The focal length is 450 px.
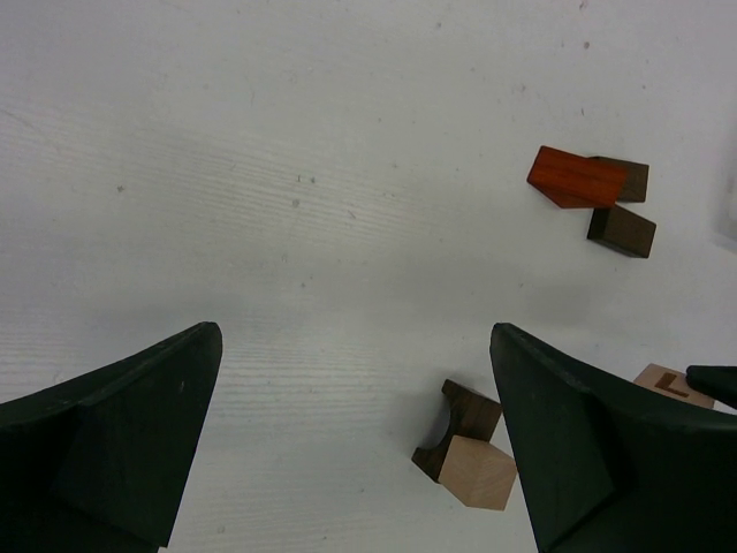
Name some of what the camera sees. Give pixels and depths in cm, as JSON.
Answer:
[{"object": "red block", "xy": [575, 177], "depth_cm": 30.7}, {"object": "tan block", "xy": [668, 381], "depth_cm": 23.2}, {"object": "notched dark block", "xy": [463, 421], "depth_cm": 28.6}, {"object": "tan cube", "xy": [478, 472], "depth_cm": 25.3}]

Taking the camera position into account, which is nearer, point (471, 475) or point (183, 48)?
point (183, 48)

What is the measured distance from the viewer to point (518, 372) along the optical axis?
0.12 m

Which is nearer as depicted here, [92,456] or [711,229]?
[92,456]

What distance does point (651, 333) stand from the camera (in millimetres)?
410

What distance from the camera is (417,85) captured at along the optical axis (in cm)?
27.3

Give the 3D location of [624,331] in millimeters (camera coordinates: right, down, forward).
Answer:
(219, 45, 393)

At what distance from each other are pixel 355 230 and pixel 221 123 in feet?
0.30

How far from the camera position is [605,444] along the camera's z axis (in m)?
0.08

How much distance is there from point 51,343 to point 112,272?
0.04 metres

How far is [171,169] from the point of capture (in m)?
0.22

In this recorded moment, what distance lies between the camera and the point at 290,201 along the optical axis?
247 mm

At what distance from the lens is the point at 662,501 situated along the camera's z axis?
0.06m

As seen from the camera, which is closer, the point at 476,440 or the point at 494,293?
the point at 476,440

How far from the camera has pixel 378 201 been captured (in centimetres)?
27.0

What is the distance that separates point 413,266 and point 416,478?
14.5cm

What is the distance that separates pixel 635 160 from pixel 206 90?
13.08 inches

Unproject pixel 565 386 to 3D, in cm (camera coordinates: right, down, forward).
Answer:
(4.0, 2.2, 9.3)
